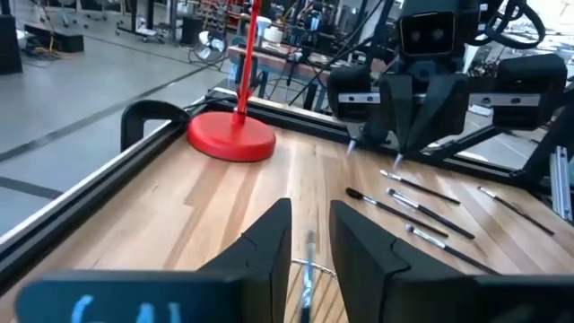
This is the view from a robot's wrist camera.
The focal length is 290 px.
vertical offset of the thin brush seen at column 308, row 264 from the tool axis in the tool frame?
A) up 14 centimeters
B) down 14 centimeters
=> B
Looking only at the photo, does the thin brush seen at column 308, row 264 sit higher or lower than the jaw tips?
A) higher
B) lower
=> B
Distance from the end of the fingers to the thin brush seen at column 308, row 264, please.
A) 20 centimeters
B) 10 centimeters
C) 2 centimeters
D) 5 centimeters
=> A
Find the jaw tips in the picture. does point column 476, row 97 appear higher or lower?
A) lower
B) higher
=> B
